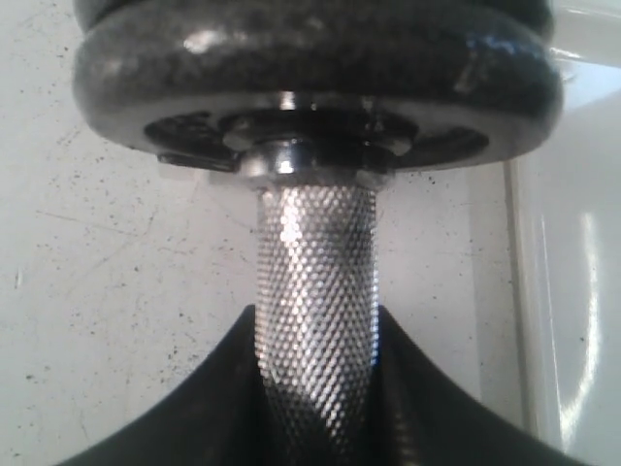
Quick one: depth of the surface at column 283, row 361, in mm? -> 82 mm.
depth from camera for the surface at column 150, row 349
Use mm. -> 120 mm.
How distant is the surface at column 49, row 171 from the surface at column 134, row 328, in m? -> 0.043 m.
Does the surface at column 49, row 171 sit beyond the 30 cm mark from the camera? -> No.
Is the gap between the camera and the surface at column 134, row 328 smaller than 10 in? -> Yes.
